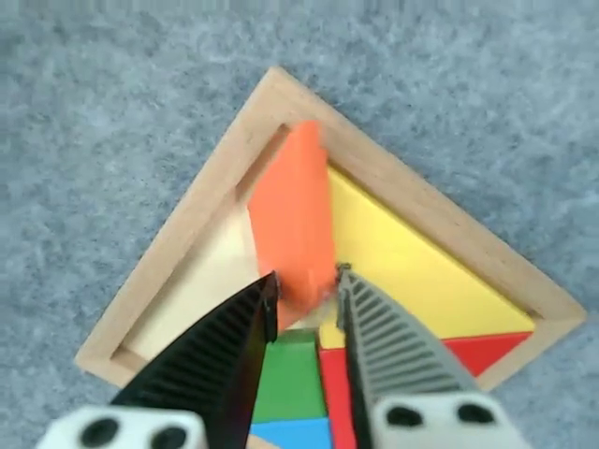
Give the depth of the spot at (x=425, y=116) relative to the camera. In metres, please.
0.113
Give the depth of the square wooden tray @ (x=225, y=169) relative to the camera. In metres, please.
0.114
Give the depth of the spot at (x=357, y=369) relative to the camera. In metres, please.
0.089
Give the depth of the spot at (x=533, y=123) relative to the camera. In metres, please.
0.113
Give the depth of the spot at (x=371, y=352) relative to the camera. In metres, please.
0.092
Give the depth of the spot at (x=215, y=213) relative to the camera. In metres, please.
0.124
